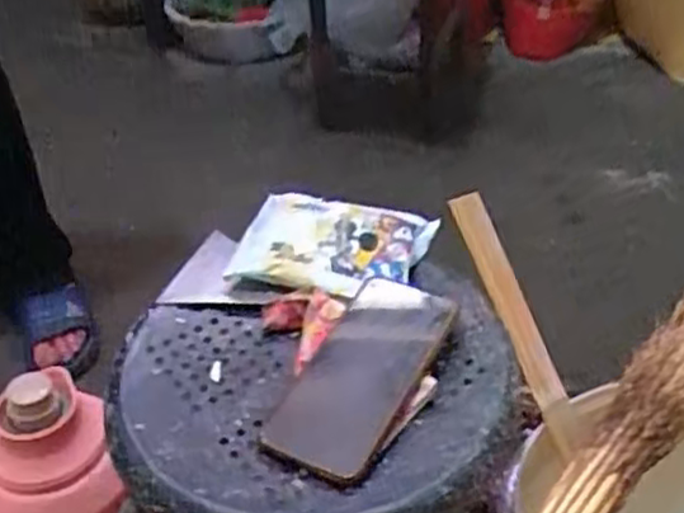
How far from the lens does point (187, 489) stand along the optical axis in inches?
21.56

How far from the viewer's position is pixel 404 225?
2.254 ft

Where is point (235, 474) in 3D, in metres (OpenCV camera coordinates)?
(-0.070, 0.142, 0.553)

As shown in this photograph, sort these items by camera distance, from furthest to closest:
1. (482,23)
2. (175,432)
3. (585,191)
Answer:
(482,23), (585,191), (175,432)

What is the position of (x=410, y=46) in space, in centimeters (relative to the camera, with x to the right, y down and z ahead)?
(14.6, -44.8, 180.0)

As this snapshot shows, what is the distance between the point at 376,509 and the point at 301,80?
1.760 metres

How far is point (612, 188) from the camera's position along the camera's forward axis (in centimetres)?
160.1

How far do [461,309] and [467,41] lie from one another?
1.332 meters

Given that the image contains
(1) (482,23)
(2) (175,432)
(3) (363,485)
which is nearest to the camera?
(3) (363,485)

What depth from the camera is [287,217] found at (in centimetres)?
68.6

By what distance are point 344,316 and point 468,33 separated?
1.340 meters

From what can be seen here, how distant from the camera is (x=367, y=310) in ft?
2.025

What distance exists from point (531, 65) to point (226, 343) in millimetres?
1414

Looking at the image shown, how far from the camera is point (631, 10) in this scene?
1740 mm

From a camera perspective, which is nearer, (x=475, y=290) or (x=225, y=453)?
(x=225, y=453)

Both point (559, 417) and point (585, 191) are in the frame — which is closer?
point (559, 417)

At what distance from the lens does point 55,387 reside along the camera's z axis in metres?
0.754

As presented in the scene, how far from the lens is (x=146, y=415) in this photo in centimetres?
59.2

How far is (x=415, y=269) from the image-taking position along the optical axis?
26.17 inches

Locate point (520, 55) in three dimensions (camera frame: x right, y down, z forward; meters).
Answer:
(0.393, -0.442, 1.855)

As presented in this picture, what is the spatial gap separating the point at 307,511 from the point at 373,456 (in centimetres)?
5.6

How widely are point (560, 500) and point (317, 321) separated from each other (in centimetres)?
21.0

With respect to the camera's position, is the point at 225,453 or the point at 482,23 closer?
the point at 225,453
